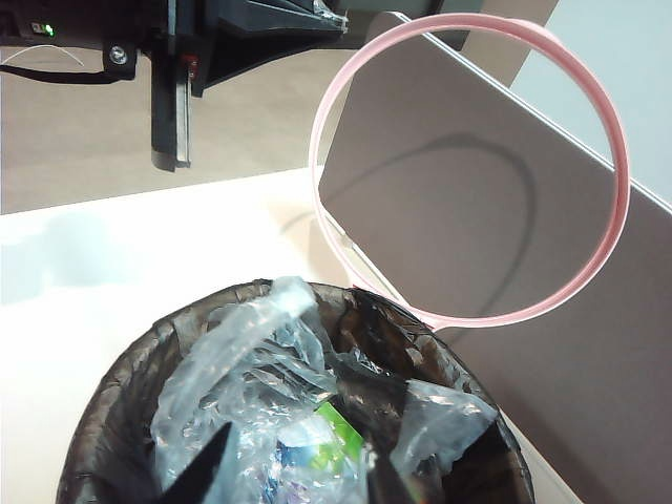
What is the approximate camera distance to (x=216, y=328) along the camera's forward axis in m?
0.215

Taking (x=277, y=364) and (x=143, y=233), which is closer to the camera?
(x=277, y=364)

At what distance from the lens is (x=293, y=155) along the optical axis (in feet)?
7.942

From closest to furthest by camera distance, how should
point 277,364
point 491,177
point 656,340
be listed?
point 277,364, point 656,340, point 491,177

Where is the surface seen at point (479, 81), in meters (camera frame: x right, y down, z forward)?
(0.152, -0.187, 0.530)

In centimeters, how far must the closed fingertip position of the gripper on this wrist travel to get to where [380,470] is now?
2.0

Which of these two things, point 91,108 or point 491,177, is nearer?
point 491,177

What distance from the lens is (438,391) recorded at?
237mm

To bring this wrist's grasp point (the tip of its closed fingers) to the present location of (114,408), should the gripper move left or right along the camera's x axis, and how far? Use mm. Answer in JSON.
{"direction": "left", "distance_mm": 107}

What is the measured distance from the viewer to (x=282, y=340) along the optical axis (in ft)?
0.912

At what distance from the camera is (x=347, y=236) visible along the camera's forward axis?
79.9 centimetres

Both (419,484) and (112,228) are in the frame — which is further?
(112,228)

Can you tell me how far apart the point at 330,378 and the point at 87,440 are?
0.144m

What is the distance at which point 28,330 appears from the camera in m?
0.531

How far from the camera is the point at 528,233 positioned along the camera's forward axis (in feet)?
1.728

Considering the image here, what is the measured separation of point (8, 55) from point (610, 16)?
2.570 metres

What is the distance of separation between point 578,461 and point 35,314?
25.22 inches

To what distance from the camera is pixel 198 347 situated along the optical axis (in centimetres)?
21.7

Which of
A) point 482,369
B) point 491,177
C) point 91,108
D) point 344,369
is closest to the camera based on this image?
point 344,369

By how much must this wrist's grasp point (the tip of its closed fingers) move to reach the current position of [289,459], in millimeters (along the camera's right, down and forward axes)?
(-25, 98, 214)

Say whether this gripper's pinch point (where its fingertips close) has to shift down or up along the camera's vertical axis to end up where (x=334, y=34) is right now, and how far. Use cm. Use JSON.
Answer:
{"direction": "up", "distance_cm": 15.6}

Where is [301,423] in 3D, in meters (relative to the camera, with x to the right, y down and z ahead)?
(-0.027, 0.116, 0.321)

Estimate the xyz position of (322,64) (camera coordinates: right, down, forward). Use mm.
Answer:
(-135, -1308, 3372)

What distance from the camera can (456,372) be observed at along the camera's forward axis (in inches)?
12.53

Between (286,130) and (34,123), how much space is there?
3.765ft

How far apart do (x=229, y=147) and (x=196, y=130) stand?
18.6cm
